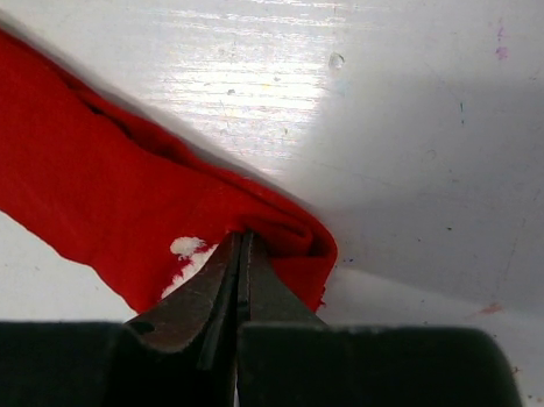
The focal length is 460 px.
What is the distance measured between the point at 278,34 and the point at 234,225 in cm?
6.0

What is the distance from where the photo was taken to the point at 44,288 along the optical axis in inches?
8.72

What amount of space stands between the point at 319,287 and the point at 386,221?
3.2 centimetres

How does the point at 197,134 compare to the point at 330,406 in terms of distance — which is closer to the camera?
the point at 330,406

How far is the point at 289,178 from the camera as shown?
139 millimetres

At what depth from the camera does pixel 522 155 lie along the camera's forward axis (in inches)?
4.43

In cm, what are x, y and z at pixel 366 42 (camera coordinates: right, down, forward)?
(2.3, -3.9, 11.1)

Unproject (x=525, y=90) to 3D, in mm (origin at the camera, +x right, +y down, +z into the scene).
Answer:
(58, -26, 105)

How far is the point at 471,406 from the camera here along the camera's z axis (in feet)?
0.102

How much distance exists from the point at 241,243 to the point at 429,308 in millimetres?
63

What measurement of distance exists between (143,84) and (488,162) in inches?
3.97

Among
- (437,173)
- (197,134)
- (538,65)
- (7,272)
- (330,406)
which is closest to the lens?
(330,406)

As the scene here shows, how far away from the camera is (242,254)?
0.405ft

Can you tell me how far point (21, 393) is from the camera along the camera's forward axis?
3.1 cm

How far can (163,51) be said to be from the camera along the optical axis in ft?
0.432

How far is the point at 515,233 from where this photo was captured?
12.4 cm

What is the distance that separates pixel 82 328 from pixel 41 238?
17.5 cm

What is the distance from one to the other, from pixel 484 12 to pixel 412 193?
1.93 inches

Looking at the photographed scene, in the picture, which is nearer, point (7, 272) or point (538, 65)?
point (538, 65)

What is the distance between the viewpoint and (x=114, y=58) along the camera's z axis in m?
0.139

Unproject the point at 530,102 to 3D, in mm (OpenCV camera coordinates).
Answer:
(60, -23, 106)

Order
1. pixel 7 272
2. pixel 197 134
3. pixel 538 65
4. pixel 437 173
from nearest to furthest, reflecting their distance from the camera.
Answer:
pixel 538 65 → pixel 437 173 → pixel 197 134 → pixel 7 272
